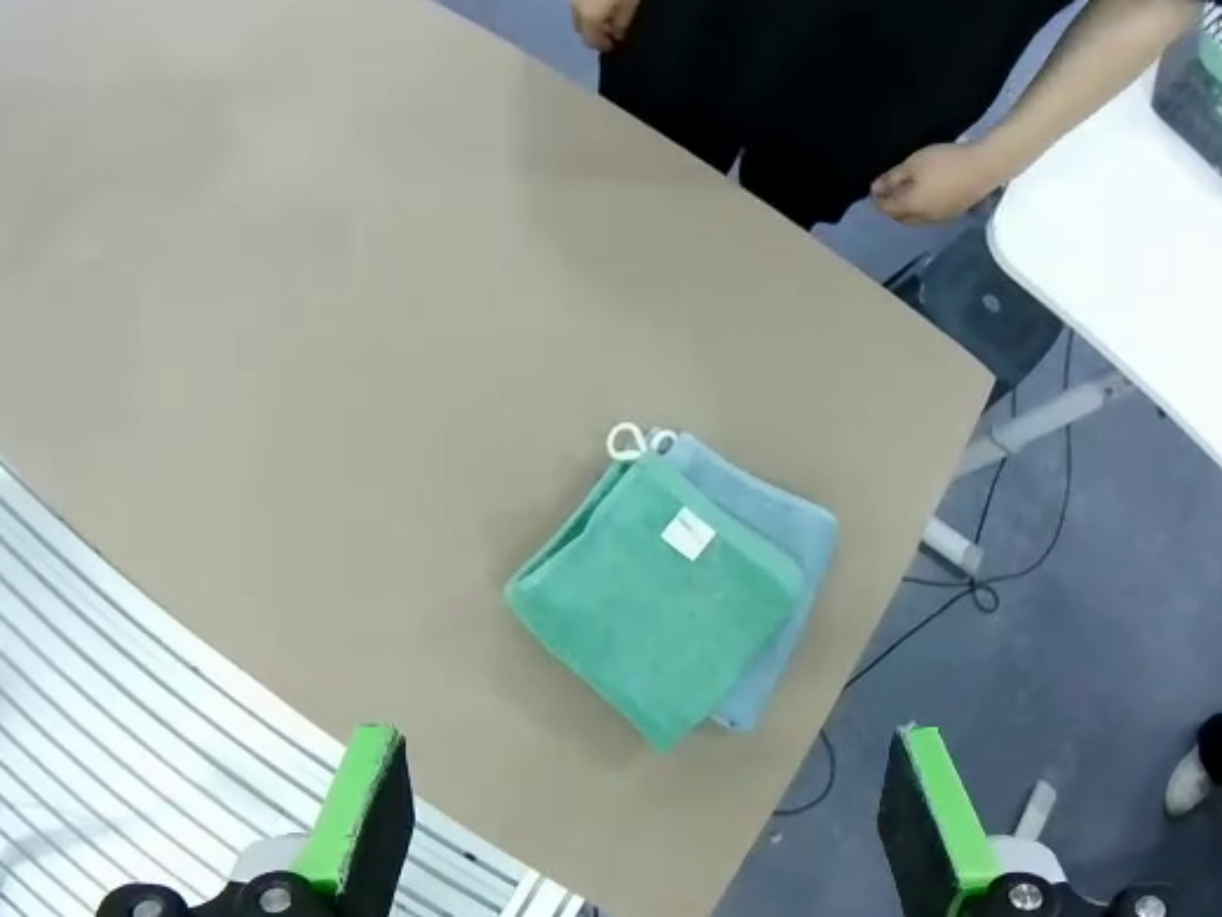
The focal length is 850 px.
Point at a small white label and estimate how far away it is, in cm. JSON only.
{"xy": [688, 535], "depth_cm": 63.7}
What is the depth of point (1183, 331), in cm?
87.9
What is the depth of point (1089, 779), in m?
1.672
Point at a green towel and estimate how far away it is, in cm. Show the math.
Position in the image: (653, 594)
Endpoints: (571, 518), (742, 669)
Apparent span = √((742 - 571)² + (669 - 518)²) = 228 px
True span ≈ 16.7 cm
Distance from the camera = focal length × true span / apparent span = 850 × 16.7 / 228 = 62.3 cm
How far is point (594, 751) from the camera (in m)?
0.622
